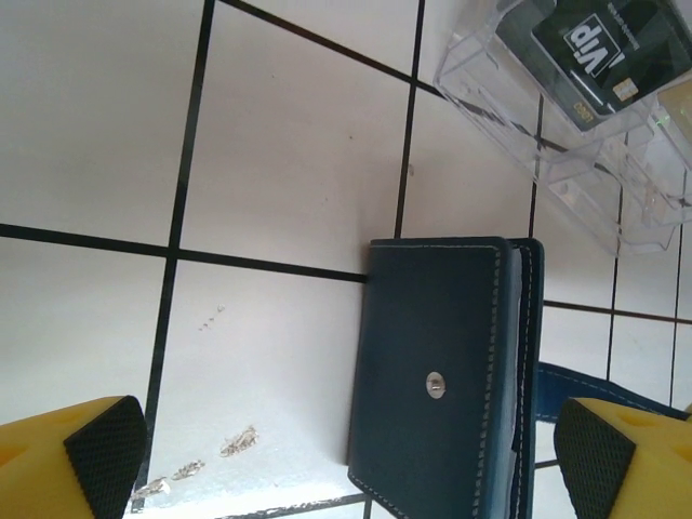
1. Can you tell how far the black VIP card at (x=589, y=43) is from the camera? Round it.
20 centimetres.
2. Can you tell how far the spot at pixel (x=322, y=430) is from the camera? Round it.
19 centimetres.
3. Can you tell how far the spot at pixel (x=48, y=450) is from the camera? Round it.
7 centimetres.
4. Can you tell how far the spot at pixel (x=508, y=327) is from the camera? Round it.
13 centimetres.
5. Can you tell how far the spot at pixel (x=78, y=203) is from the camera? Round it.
14 centimetres.
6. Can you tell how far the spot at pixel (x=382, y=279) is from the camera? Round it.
18 centimetres.
